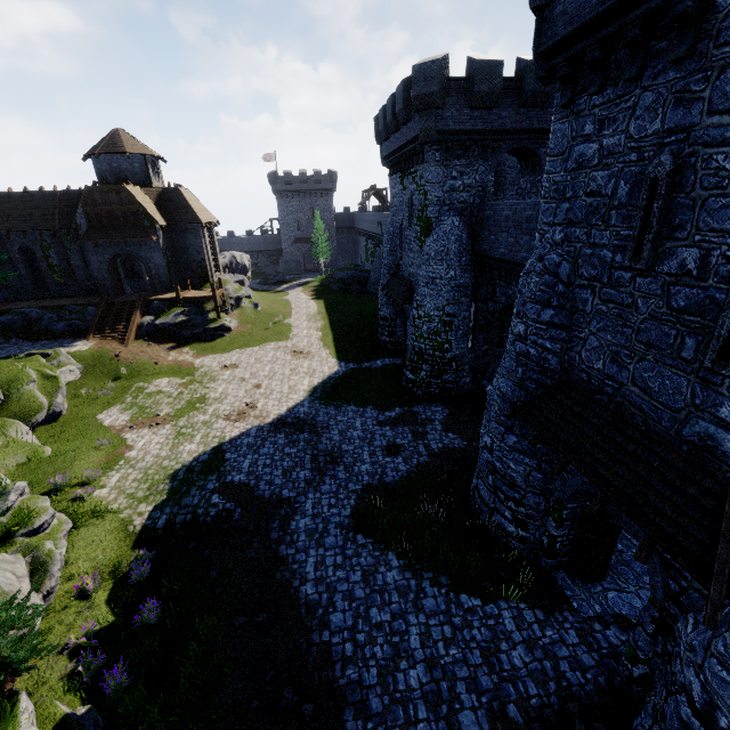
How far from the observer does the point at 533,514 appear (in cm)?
1183

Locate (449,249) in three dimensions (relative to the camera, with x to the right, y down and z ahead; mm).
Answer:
(4645, -6329, 19953)

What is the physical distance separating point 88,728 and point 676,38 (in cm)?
1763

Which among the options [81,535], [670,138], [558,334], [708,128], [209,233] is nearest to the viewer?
[708,128]

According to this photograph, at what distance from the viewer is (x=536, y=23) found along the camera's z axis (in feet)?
29.6

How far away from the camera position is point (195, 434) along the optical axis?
62.7ft

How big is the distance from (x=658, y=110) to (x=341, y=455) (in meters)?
15.6

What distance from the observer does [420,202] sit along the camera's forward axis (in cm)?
2103

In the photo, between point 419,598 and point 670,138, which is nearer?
point 670,138

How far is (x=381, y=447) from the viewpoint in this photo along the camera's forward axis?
1812cm

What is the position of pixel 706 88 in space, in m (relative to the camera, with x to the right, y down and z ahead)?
(5.63, -4.56, 6.01)

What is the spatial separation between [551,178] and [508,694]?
43.2ft

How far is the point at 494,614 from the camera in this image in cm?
1059

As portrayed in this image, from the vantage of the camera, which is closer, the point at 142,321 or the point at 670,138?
the point at 670,138

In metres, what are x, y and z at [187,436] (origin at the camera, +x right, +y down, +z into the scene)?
(-9.21, 3.70, 18.95)

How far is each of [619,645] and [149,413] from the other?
2300 centimetres

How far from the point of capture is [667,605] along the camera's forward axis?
25.1 feet

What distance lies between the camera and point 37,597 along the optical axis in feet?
31.2

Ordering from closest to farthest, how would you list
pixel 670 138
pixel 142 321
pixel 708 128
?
pixel 708 128, pixel 670 138, pixel 142 321

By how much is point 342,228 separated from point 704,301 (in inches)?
2717

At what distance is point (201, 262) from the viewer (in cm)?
3625

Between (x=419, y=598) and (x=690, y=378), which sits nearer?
(x=690, y=378)

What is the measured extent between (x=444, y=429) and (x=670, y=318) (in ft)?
43.6
